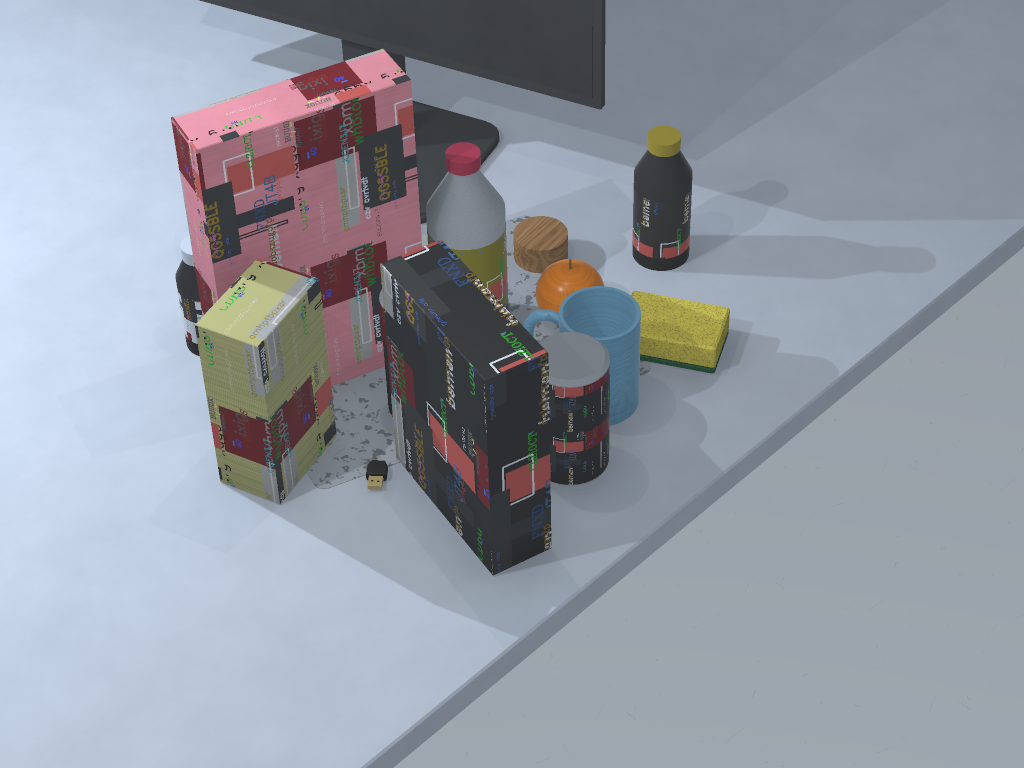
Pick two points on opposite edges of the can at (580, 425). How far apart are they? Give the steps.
Physical size ~ 13.0 cm
Opposite edges: (572, 332), (585, 482)
Size in pixels = sqrt((585 - 572)**2 + (482 - 332)**2) = 151 px
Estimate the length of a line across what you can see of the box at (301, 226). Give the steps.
Physical size ~ 19.5 cm
Opposite edges: (191, 244), (419, 207)
Size in pixels = sqrt((419 - 191)**2 + (244 - 207)**2) = 231 px
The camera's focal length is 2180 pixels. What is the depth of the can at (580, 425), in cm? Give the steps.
Depth = focal length * physical size / size in pixels = 2180 * 13.0 / 151 = 187.7 cm
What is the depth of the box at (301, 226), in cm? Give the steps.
Depth = focal length * physical size / size in pixels = 2180 * 19.5 / 231 = 184.0 cm
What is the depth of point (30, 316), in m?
2.012
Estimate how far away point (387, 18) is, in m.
2.051
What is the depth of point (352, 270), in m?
1.859
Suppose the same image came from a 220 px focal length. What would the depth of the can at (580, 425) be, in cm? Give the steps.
Depth = focal length * physical size / size in pixels = 220 * 13.0 / 151 = 18.9 cm
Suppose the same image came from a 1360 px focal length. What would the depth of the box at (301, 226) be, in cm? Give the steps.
Depth = focal length * physical size / size in pixels = 1360 * 19.5 / 231 = 114.8 cm
